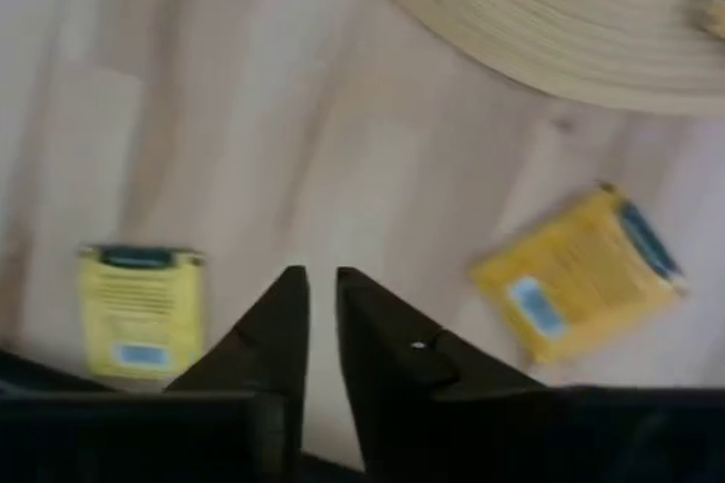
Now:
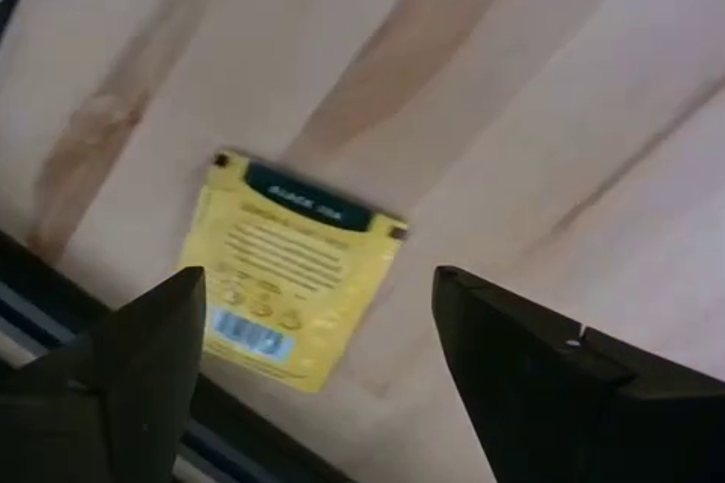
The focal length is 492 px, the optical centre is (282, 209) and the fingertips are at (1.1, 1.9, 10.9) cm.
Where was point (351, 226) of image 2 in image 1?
[168, 266]
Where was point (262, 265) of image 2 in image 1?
[130, 308]
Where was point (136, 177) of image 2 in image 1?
[42, 281]
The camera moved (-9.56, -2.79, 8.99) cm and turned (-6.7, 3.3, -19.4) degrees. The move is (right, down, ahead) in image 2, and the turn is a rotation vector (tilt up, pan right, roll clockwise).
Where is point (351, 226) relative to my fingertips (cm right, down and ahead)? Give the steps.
In image 1: (168, 266)
Lens distortion: small
With the camera's turn undone = (168, 266) rotated by (6.7, -3.3, 19.4) degrees = (135, 163)
Disparity in x = 135 − 351 = -216 px
Pixels from centre = 135 − 282 = -147 px
Depth = (focal length × move right − pixels from centre × move ahead) / disparity = (492 × (-9.56) − (-147) × 8.99) / (-216) = (-4703.52 − (-1321.53)) / (-216) = -3381.99 / (-216) = 15.7 cm
Right of the camera = (x − centre x) × depth / focal length = (351 − 282) × 15.7 / 492 = 2.2 cm
Down from the camera = (y − centre y) × depth / focal length = (226 − 209) × 15.7 / 492 = 0.5 cm
From the fingertips = (right, down, depth) − fingertips = (2.2, 0.5, 15.7) − (1.1, 1.9, 10.9) = (1.1, -1.4, 4.8) cm
Between the fingers? no
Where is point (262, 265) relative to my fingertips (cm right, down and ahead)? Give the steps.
In image 1: (130, 308)
Lens distortion: small
With the camera's turn undone = (130, 308) rotated by (6.7, -3.3, 19.4) degrees = (86, 191)
Disparity in x = 86 − 262 = -176 px
Pixels from centre = 86 − 282 = -196 px
Depth = (focal length × move right − pixels from centre × move ahead) / disparity = (492 × (-9.56) − (-196) × 8.99) / (-176) = (-4703.52 − (-1762.04)) / (-176) = -2941.48 / (-176) = 16.7 cm
Right of the camera = (x − centre x) × depth / focal length = (262 − 282) × 16.7 / 492 = -0.7 cm
Down from the camera = (y − centre y) × depth / focal length = (265 − 209) × 16.7 / 492 = 1.9 cm
From the fingertips = (right, down, depth) − fingertips = (-0.7, 1.9, 16.7) − (1.1, 1.9, 10.9) = (-1.8, 0.0, 5.8) cm
Between the fingers? no
